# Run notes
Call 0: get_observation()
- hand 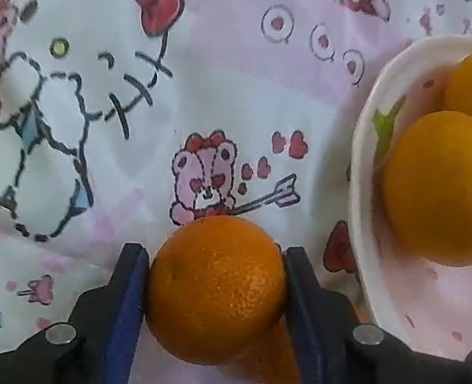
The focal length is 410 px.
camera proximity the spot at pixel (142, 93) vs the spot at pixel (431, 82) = The spot at pixel (142, 93).
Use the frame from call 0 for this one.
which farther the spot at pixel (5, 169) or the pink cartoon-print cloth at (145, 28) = The pink cartoon-print cloth at (145, 28).
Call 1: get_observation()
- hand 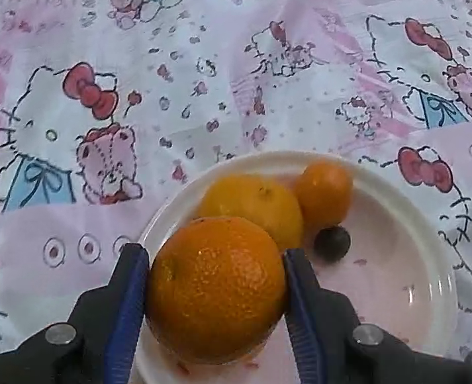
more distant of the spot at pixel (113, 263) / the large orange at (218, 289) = The spot at pixel (113, 263).
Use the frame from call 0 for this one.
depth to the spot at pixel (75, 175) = 13 cm.
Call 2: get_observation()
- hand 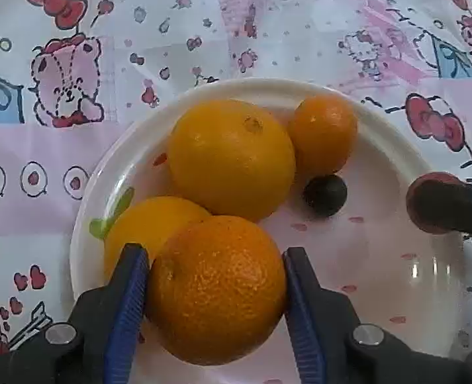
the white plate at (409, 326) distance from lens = 20 cm.
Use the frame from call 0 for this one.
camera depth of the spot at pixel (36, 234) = 13 cm.
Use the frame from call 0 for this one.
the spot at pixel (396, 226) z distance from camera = 16 cm.
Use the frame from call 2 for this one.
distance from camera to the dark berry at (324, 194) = 22 cm.
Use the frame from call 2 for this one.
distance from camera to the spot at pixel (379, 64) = 26 cm.
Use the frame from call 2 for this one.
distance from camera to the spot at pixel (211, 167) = 18 cm.
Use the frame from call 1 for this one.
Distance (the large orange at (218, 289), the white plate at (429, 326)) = 18 cm.
